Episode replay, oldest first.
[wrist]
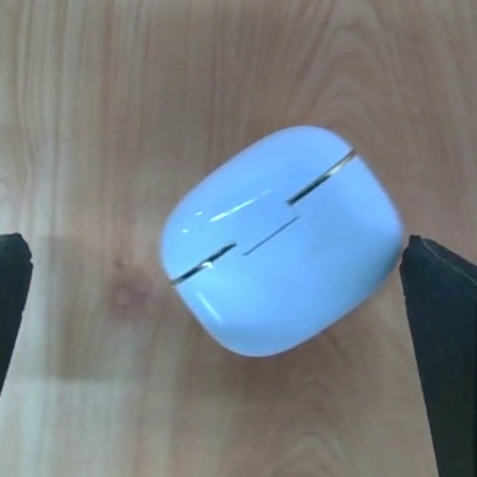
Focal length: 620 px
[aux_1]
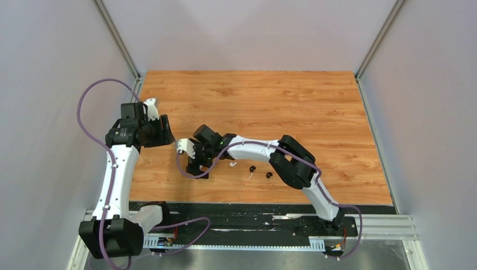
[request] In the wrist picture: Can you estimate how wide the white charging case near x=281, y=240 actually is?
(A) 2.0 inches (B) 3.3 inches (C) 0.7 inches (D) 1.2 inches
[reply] A
